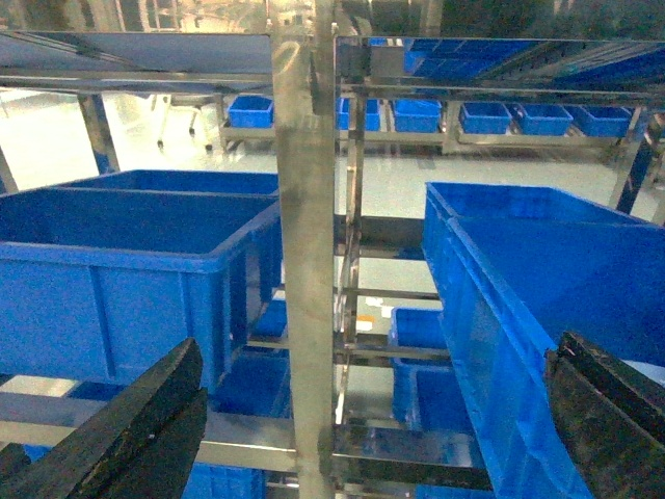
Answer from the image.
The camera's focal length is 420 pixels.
What's the camera's distance to the spot at <288, 88>?
Answer: About 10in
How far is the spot at <509, 411> from where the picture was taken?
Answer: About 14in
Depth to the spot at <309, 304>, please.
Answer: About 13in
What distance is there between the spot at <23, 309> and the spot at <288, 88>?
Answer: About 17in
Estimate the distance that separates the spot at <158, 464> and the spot at <509, 411>.
Answer: About 13in
Which of these two is further from the camera: the spot at <324, 446>, the spot at <173, 418>?
Answer: The spot at <324, 446>
What is the Euclidean distance between the spot at <324, 446> and the spot at <309, 304>?
Answer: About 7in
